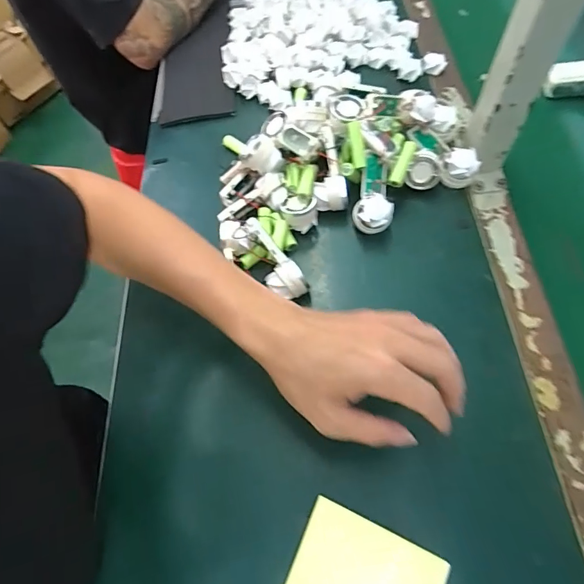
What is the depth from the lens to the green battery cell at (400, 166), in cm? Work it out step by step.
Edges: (412, 140), (393, 186)
True size across the view ≈ 5.5 cm
Apparent size = √((412 − 393)² + (186 − 140)²) = 50 px
Focal length ≈ 410 px
Depth = focal length × true size / apparent size = 410 × 5.5 / 50 = 45.1 cm
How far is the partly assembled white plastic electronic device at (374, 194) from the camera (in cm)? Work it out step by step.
Edges: (383, 161), (364, 234)
True size across the view ≈ 8.5 cm
Apparent size = √((383 − 364)² + (234 − 161)²) = 75 px
Depth = focal length × true size / apparent size = 410 × 8.5 / 75 = 46.5 cm
